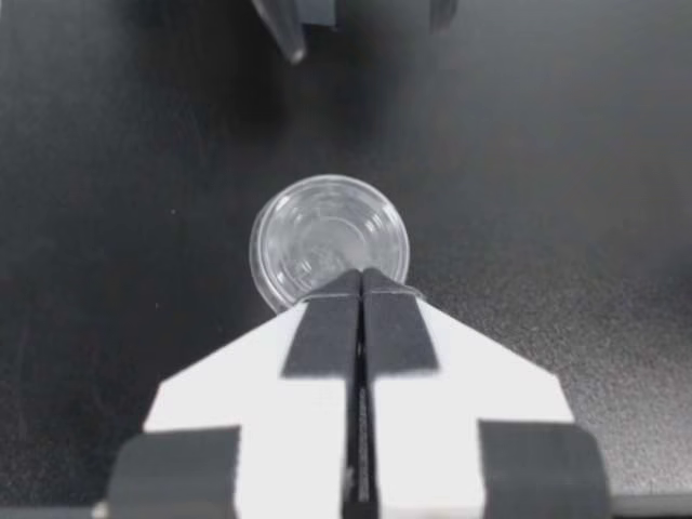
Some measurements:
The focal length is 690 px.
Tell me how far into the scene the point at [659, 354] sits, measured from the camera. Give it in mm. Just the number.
238
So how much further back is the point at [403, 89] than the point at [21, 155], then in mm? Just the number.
35
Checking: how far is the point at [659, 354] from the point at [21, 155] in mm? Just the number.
217
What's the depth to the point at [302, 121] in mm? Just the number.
231
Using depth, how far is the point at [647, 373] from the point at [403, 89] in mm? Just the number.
129
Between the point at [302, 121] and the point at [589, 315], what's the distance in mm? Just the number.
118
